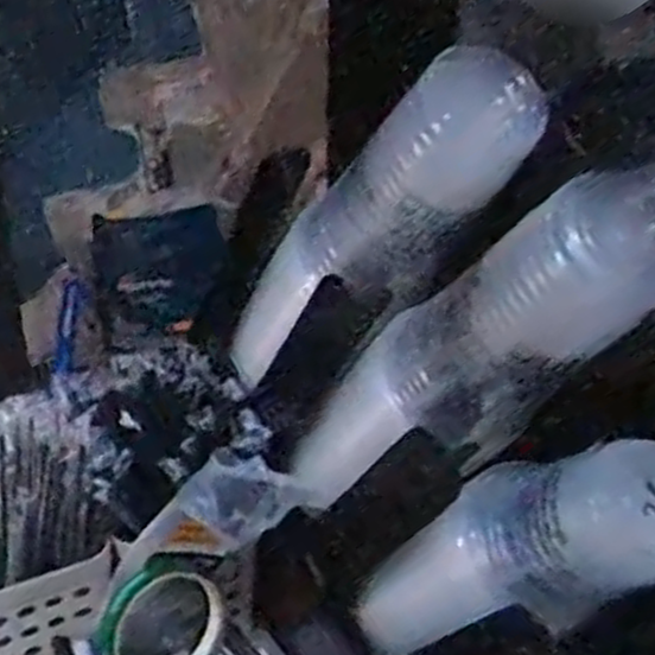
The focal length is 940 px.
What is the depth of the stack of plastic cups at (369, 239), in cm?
55.6
